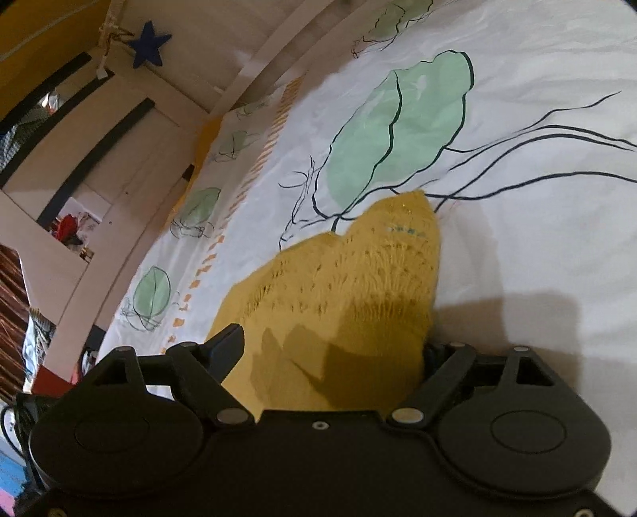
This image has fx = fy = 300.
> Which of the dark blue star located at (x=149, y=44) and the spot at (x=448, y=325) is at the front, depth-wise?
the spot at (x=448, y=325)
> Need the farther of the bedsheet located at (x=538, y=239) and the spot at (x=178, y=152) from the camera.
the spot at (x=178, y=152)
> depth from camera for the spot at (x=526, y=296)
approx. 97 millimetres
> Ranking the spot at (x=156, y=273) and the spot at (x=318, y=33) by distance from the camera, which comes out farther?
the spot at (x=318, y=33)
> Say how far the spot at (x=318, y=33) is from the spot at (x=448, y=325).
approx. 1099 millimetres
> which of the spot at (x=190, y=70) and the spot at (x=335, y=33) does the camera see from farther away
the spot at (x=190, y=70)
